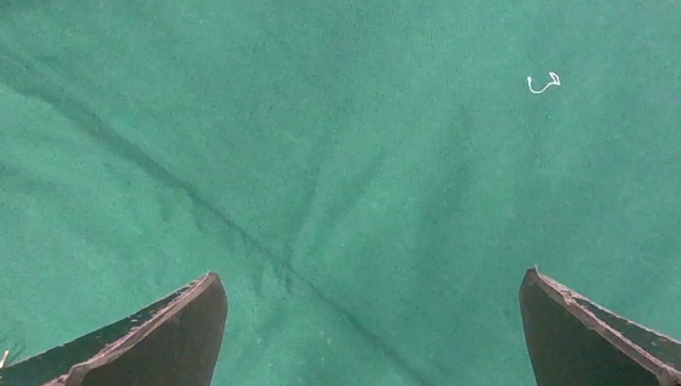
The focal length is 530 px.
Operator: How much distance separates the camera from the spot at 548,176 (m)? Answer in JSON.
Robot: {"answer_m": 0.265}
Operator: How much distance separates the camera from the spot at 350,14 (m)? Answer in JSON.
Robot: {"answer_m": 0.260}
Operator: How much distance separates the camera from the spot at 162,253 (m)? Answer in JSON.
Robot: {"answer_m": 0.239}
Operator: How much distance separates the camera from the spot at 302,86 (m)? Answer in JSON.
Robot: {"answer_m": 0.254}
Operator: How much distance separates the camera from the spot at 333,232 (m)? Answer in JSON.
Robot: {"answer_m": 0.249}
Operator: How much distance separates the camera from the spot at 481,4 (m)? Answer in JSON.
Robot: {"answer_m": 0.270}
